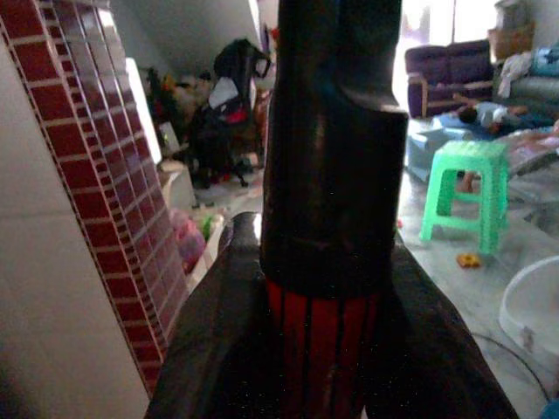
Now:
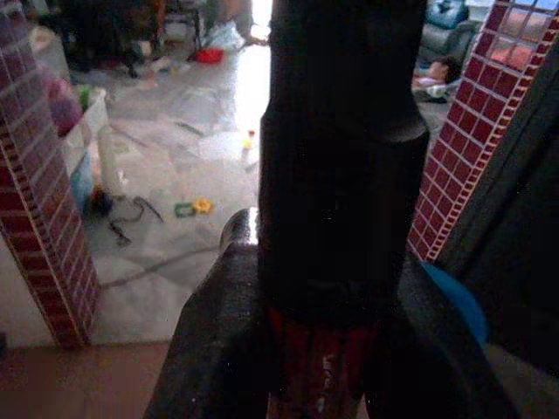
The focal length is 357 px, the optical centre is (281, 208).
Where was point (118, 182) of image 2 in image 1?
hidden
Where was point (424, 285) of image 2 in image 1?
on the gripper
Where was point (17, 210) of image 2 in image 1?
[155, 362]
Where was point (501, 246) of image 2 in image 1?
out of view
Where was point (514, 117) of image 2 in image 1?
out of view
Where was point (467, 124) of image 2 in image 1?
out of view
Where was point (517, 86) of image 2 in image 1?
out of view
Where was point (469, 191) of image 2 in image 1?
out of view
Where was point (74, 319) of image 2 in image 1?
out of view
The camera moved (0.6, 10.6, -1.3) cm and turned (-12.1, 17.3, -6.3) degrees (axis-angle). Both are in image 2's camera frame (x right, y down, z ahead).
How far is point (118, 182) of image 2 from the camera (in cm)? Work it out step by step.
Match in image 1: hidden, so can't triangulate
Estimated depth ≈ 124.1 cm
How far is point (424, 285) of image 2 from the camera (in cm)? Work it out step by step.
Match in image 1: it moves with the camera, so can't triangulate
Estimated depth ≈ 6.2 cm
